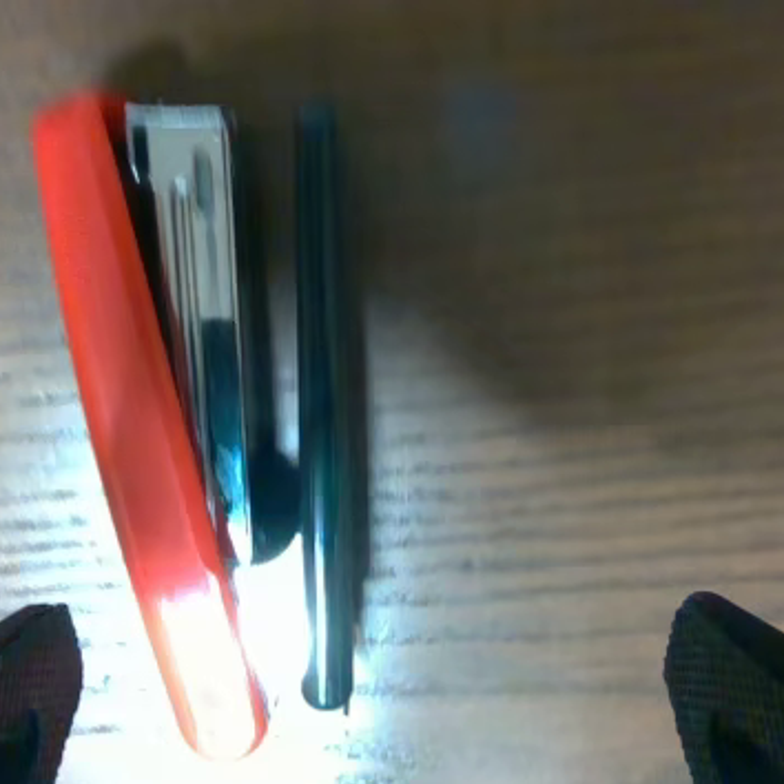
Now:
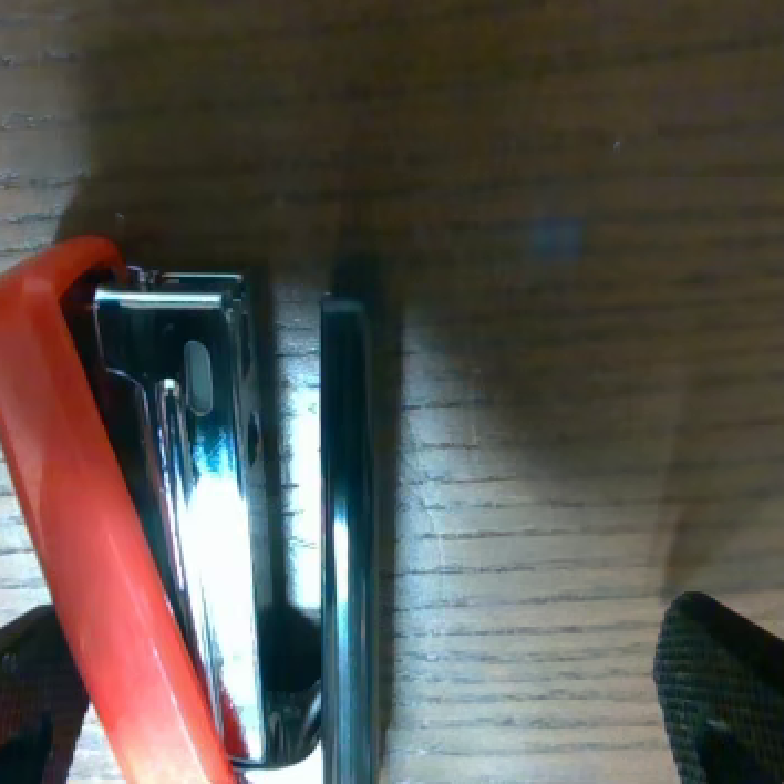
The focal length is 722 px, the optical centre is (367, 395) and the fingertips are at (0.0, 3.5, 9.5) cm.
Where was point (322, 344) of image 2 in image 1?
[295, 149]
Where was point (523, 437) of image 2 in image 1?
[469, 277]
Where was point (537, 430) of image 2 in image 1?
[479, 271]
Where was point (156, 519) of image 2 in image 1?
[167, 303]
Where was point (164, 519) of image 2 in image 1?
[173, 304]
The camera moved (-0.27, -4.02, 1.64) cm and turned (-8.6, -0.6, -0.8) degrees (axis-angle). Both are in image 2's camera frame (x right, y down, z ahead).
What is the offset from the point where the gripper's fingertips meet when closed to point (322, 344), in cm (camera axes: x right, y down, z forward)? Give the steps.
Same point in image 1: (295, 149)
Lens distortion: small
Corrected for the turn = (295, 149) rotated by (8.6, 0.6, 0.8) degrees = (303, 20)
Disparity in y = 20 - 344 = -324 px
Pixels from centre = 20 - 395 = -375 px
Depth = (focal length × move down - pixels from centre × move ahead) / disparity = (722 × (-4.02) - (-375) × 1.64) / (-324) = (-2902.44 - (-615)) / (-324) = -2287.44 / (-324) = 7.1 cm
Right of the camera = (x - centre x) × depth / focal length = (322 - 367) × 7.1 / 722 = -0.4 cm
Down from the camera = (y - centre y) × depth / focal length = (344 - 395) × 7.1 / 722 = -0.5 cm
From the fingertips = (right, down, depth) - fingertips = (-0.4, -0.5, 7.1) - (0.0, 3.5, 9.5) = (-0.4, -4.0, -2.4) cm
Would closing now pinch that exact spot? no
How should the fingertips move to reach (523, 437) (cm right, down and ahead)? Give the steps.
Same point in image 1: (469, 277)
Lens distortion: small
Corrected for the turn = (469, 277) rotated by (8.6, 0.6, 0.8) degrees = (483, 163)
Disparity in y = 163 - 437 = -274 px
Pixels from centre = 163 - 395 = -232 px
Depth = (focal length × move down - pixels from centre × move ahead) / disparity = (722 × (-4.02) - (-232) × 1.64) / (-274) = (-2902.44 - (-380.48)) / (-274) = -2521.96 / (-274) = 9.2 cm
Right of the camera = (x - centre x) × depth / focal length = (523 - 367) × 9.2 / 722 = 2.0 cm
Down from the camera = (y - centre y) × depth / focal length = (437 - 395) × 9.2 / 722 = 0.5 cm
From the fingertips = (right, down, depth) - fingertips = (2.0, 0.5, 9.2) - (0.0, 3.5, 9.5) = (2.0, -3.0, -0.3) cm
Would closing now pinch that exact spot? no
